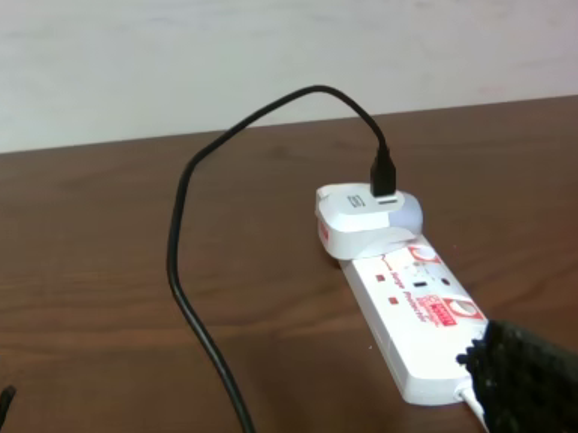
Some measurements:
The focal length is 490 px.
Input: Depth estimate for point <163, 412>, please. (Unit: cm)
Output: 27.5
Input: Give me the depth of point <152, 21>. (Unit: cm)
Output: 53.6
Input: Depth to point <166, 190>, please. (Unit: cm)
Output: 48.5
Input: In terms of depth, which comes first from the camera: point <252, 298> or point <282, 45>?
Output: point <252, 298>
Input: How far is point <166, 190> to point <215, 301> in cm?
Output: 17.4
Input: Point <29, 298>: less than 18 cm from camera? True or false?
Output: False.
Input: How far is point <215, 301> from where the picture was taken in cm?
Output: 35.4
